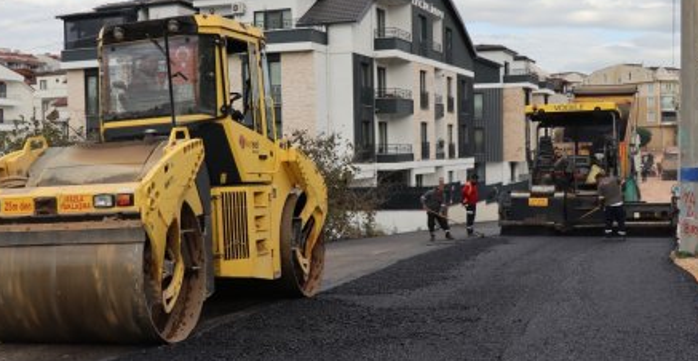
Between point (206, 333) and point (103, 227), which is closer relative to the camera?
point (103, 227)

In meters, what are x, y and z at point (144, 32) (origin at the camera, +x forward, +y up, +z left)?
(9.01, 1.45, 2.00)

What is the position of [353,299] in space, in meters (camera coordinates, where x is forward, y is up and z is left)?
(10.83, -1.40, -0.06)

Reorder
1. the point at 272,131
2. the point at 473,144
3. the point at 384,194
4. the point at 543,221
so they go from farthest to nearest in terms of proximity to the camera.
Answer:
the point at 473,144
the point at 384,194
the point at 543,221
the point at 272,131

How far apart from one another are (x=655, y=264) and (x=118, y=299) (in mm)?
10005

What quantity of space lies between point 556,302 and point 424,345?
2.91 metres

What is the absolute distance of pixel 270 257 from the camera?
974 centimetres

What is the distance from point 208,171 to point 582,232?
15.3 m

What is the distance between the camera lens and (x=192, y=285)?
27.4 feet

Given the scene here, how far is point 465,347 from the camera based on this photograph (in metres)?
7.69

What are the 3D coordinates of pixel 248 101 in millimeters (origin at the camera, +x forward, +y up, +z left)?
(9700, 833, 1061)

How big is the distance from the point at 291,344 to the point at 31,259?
7.46 ft

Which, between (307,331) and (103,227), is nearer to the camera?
(103,227)

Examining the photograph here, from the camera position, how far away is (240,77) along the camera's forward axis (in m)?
9.61

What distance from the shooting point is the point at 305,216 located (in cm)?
1092

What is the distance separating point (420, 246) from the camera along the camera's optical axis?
64.4 ft

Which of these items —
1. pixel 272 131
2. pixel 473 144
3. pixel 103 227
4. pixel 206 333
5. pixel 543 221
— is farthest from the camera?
pixel 473 144

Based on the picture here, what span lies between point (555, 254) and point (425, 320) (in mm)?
7763

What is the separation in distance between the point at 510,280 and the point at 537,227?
1036 centimetres

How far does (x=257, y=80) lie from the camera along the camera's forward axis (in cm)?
977

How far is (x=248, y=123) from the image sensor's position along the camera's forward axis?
9637 millimetres

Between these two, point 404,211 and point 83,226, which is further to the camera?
point 404,211

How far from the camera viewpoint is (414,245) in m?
20.7
